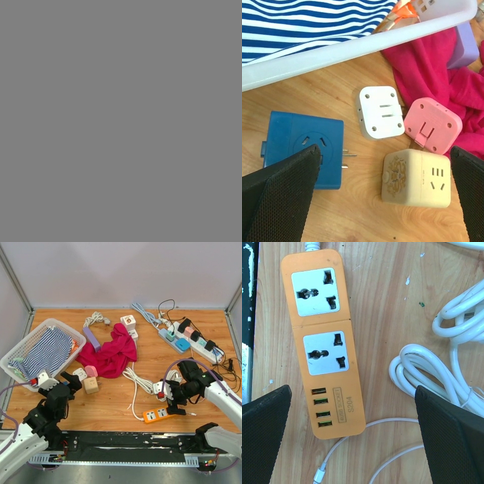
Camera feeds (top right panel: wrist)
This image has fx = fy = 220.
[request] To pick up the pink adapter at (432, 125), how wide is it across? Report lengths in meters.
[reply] 0.065 meters.
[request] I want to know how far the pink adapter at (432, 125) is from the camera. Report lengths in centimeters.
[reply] 25.8 centimeters.
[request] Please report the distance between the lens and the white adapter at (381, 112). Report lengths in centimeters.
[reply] 26.3 centimeters.
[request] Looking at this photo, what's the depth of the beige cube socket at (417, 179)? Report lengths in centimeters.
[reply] 21.4 centimeters.
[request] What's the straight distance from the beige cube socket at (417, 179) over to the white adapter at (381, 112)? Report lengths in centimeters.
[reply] 9.1 centimeters.
